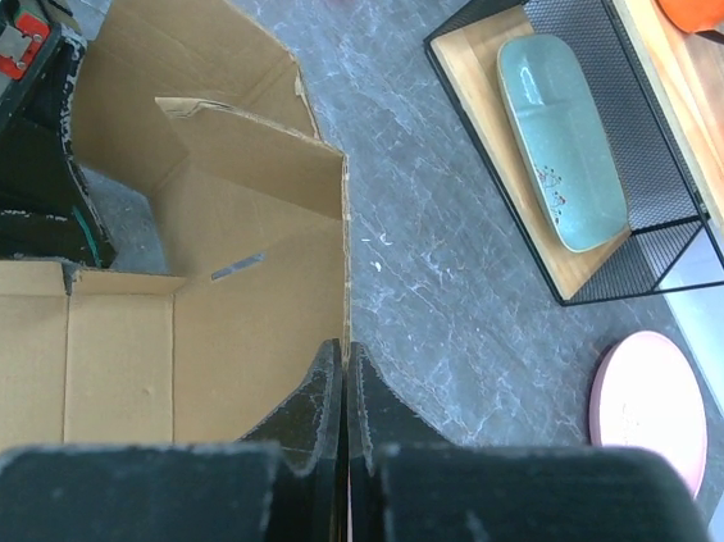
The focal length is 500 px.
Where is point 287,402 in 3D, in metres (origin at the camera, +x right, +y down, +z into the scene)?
(-0.015, 0.026, 0.097)

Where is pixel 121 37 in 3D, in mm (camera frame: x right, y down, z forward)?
(-100, -97, 206)

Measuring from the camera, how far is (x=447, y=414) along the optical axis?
0.420 metres

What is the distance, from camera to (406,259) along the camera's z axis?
0.425 meters

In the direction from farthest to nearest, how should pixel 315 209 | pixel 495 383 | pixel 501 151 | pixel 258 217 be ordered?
pixel 501 151
pixel 495 383
pixel 258 217
pixel 315 209

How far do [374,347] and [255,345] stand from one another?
17.7 cm

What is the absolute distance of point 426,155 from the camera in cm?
45.6

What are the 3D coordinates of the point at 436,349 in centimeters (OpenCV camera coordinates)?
(6.3, 6.6, 42.6)

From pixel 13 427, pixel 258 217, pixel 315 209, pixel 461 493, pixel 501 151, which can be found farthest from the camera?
pixel 501 151

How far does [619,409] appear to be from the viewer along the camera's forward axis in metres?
0.536

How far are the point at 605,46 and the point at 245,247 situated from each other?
0.466 m

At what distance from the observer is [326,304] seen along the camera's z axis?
18.6 cm

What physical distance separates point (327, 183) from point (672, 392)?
0.565 metres

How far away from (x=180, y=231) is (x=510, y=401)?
329 millimetres

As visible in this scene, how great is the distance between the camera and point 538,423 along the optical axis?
1.559 feet

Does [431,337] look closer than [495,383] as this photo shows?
Yes

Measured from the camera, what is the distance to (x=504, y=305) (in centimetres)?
47.6

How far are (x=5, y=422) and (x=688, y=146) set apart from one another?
47.4 cm

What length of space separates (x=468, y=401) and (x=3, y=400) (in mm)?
336

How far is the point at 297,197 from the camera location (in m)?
0.199

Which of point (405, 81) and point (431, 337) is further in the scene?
point (405, 81)

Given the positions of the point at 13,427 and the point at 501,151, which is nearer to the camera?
the point at 13,427

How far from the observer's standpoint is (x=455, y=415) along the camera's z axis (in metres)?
0.424
